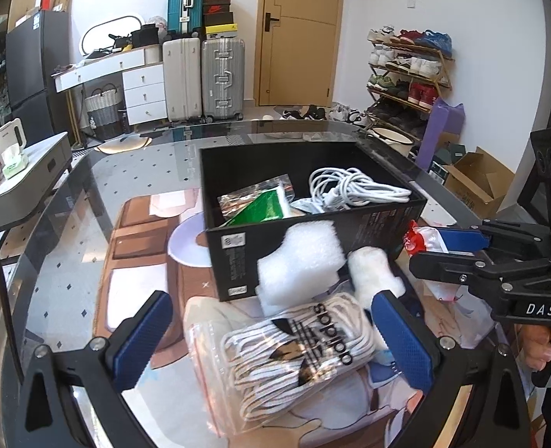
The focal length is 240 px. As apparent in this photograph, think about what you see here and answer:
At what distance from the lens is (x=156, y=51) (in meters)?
1.32

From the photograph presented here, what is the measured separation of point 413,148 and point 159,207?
5.410 ft

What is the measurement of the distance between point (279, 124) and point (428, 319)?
0.52 meters

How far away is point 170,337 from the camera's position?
0.477 ft

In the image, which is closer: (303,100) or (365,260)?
(365,260)

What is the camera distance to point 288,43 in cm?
194.4

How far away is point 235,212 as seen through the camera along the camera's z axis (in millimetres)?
238

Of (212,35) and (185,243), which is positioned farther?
(212,35)

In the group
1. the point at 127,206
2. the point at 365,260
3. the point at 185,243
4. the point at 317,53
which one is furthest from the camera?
the point at 317,53

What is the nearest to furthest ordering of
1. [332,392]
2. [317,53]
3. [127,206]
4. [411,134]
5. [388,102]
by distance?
[332,392] → [127,206] → [411,134] → [388,102] → [317,53]

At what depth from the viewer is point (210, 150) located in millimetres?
212

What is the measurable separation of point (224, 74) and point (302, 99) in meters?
1.14

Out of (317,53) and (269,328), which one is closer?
(269,328)

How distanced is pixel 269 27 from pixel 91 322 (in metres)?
2.61

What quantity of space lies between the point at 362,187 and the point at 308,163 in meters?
0.09

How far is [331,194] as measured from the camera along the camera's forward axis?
20.1cm

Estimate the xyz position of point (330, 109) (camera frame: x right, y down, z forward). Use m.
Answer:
(0.614, -1.269, 2.376)

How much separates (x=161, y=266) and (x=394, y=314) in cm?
18.7

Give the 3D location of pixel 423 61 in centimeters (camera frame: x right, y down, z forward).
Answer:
(95.1, -103.5, 102.8)

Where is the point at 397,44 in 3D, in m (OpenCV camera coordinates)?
(0.863, -1.261, 1.150)

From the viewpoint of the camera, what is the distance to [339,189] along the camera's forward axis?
0.19m

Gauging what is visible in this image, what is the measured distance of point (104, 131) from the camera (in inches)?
62.06

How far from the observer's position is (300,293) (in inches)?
5.37
